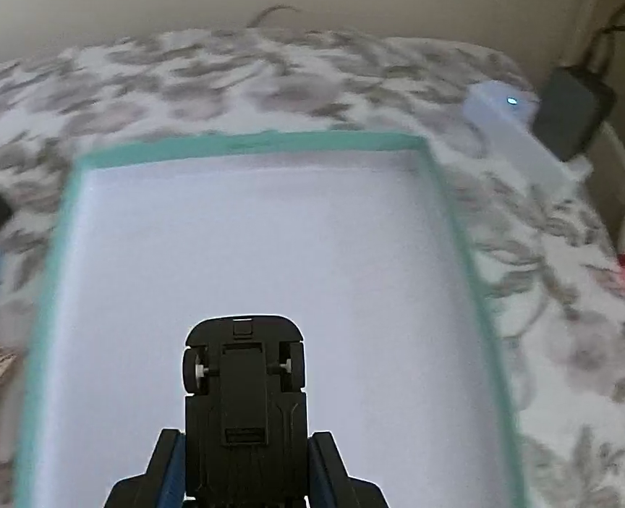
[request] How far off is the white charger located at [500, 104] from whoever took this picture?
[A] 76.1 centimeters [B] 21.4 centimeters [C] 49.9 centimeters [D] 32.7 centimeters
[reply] D
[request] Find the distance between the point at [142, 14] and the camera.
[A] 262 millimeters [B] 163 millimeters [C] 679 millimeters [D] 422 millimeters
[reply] D
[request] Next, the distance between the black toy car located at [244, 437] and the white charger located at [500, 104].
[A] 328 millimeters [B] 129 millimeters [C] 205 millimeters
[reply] A
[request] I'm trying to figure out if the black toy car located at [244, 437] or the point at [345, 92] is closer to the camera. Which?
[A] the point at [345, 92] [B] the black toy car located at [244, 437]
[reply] B
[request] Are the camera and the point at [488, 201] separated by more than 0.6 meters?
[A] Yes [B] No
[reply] B
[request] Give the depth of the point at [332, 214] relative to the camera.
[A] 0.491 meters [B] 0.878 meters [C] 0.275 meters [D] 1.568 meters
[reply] C
